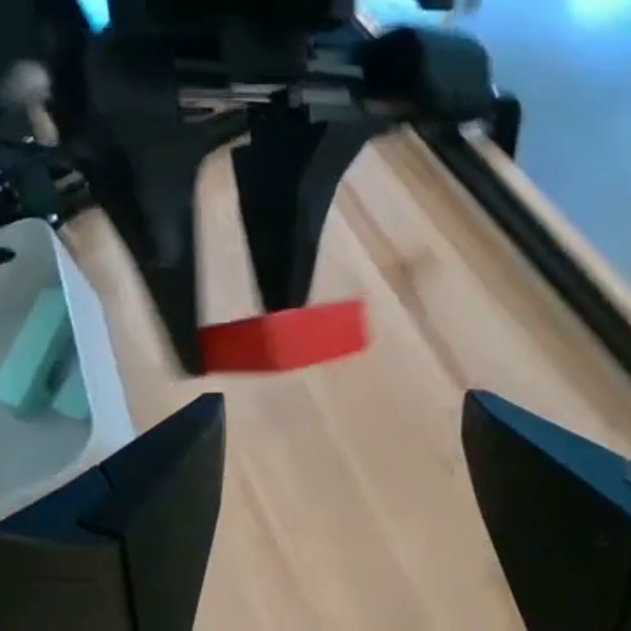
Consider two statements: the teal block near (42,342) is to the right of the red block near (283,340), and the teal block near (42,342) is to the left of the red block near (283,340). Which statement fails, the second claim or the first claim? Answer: The first claim.
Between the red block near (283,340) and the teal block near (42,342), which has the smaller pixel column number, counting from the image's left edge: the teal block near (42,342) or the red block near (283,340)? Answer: The teal block.
